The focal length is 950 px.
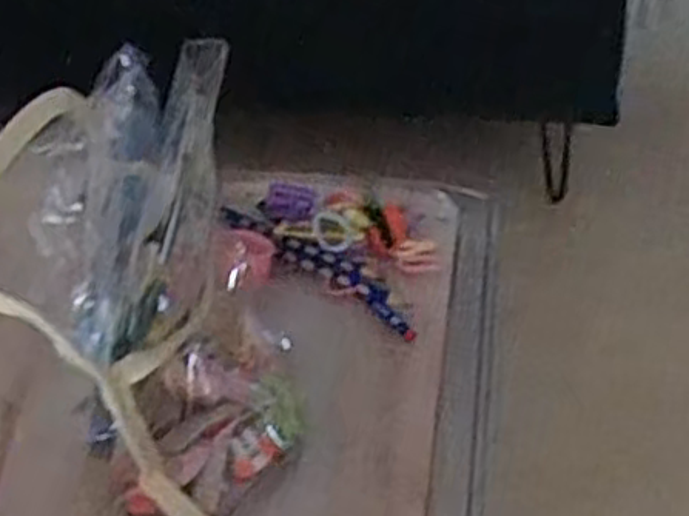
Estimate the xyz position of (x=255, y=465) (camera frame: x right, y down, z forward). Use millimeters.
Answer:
(-42, 99, 454)

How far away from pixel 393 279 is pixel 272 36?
2.200 ft

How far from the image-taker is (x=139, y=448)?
40.7 cm

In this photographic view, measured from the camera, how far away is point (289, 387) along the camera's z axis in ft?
1.63

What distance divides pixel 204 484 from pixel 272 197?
9.18 inches

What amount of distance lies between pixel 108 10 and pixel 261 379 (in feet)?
3.10

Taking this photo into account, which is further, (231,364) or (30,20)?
(30,20)

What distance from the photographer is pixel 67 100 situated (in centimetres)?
46.2

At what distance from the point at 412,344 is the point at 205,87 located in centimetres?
19.0

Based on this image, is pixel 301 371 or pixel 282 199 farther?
pixel 282 199

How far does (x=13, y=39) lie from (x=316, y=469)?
1125mm

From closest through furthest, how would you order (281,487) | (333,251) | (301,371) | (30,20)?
(281,487)
(301,371)
(333,251)
(30,20)

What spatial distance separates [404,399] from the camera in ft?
1.65

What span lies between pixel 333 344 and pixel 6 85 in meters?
1.10

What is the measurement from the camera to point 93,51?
4.528 feet

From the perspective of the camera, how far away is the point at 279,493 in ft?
1.50

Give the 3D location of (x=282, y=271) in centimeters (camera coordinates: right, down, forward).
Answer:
(-3.6, 0.8, 56.2)

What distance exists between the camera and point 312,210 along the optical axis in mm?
604

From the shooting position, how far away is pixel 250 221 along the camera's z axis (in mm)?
611

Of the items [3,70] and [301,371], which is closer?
[301,371]

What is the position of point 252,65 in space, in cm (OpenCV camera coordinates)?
(-11.9, -24.9, 123.4)

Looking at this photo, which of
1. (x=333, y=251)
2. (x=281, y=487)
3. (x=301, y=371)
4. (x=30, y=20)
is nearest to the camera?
(x=281, y=487)

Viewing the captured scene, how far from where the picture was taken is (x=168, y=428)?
1.509 feet
